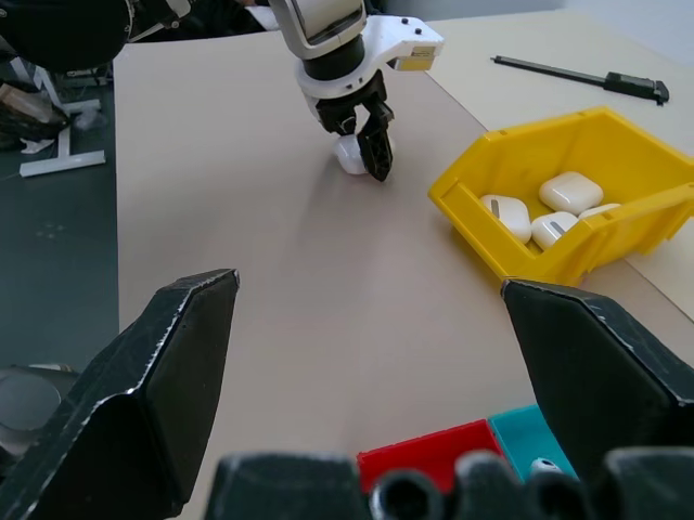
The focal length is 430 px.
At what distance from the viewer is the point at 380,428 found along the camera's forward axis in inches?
9.37

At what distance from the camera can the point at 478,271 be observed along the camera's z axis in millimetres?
321

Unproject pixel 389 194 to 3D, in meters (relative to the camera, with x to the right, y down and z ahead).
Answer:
(0.043, -0.057, 0.380)

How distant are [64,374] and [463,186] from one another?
39.7cm

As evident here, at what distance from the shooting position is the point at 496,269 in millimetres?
288

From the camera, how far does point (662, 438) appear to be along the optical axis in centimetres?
5.8

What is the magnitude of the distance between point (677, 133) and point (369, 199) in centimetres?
38.3

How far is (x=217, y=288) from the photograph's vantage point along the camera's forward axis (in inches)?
3.41

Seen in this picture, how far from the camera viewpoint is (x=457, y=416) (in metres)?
0.245

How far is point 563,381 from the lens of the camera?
77mm

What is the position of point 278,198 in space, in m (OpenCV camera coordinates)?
(-0.055, -0.052, 0.371)

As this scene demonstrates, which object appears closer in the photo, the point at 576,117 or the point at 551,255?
the point at 551,255

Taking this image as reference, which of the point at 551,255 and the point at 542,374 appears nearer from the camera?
the point at 542,374

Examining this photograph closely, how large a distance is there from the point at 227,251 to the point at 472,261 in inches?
7.36

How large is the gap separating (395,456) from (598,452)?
0.466 feet

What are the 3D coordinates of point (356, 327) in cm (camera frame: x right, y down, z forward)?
(1.0, 4.6, 28.3)

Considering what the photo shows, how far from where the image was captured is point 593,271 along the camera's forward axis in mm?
326

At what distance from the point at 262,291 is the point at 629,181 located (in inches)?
12.09

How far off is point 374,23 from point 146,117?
0.869ft

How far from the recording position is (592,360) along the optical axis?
0.228ft

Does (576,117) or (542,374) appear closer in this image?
(542,374)

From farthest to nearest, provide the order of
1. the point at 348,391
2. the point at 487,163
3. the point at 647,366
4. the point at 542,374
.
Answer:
the point at 487,163 > the point at 348,391 > the point at 542,374 > the point at 647,366

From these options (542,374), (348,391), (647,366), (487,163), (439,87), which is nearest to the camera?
(647,366)
